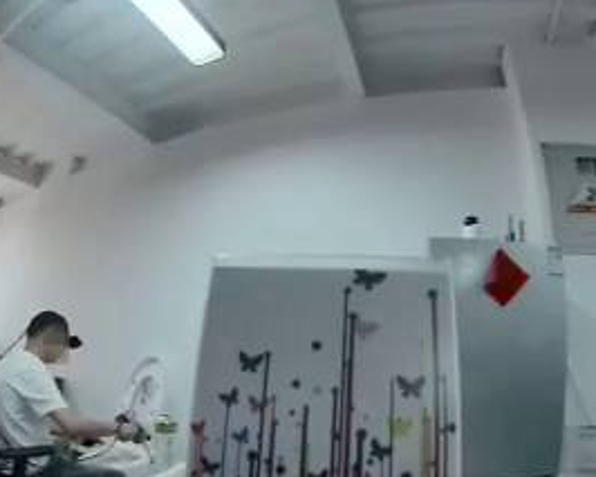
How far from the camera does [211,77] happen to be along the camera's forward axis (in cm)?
247.1

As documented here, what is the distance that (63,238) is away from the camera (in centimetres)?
307.3

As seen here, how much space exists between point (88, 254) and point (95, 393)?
122.9cm

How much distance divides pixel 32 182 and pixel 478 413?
4.81 m

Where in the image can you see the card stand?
(323, 446)

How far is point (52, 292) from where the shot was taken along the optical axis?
2.90 m

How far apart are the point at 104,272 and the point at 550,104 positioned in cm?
334.8

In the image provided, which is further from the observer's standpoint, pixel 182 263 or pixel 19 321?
pixel 19 321

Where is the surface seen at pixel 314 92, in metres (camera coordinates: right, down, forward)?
(0.115, -1.067, 2.495)

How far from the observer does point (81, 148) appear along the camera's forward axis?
3299 mm

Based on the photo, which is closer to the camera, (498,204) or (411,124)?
(498,204)

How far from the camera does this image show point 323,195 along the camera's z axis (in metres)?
2.15

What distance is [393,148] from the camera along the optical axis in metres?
2.10

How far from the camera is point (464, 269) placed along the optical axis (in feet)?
3.63

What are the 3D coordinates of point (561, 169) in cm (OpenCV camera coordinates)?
(131.7, -42.4, 149.9)

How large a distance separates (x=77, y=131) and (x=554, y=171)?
378.6 cm

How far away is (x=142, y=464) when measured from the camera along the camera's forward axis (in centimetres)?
161.6
